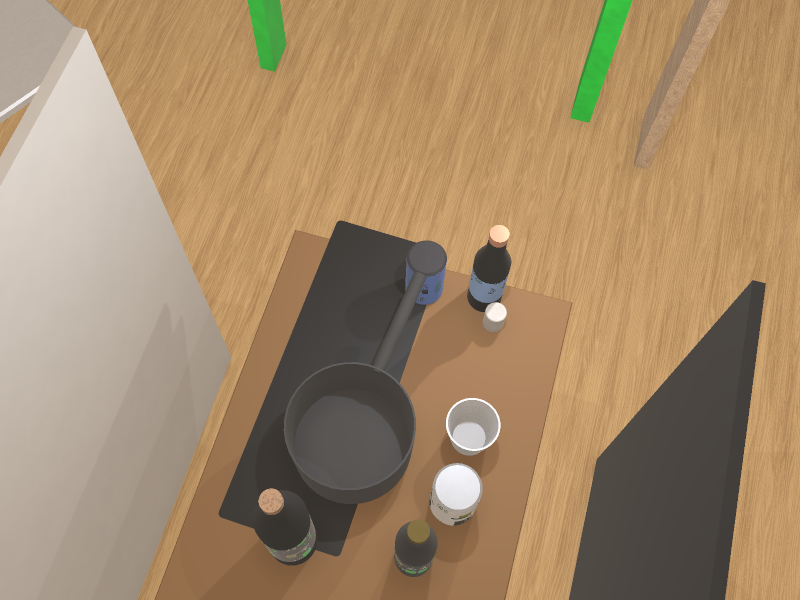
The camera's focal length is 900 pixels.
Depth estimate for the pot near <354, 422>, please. ~147 centimetres
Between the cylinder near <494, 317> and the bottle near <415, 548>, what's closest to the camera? the bottle
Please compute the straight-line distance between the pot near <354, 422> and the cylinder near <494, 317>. ~29 centimetres
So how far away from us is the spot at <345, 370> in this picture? ~142 centimetres
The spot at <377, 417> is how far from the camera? ~147 centimetres
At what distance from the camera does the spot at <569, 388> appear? ~244 centimetres
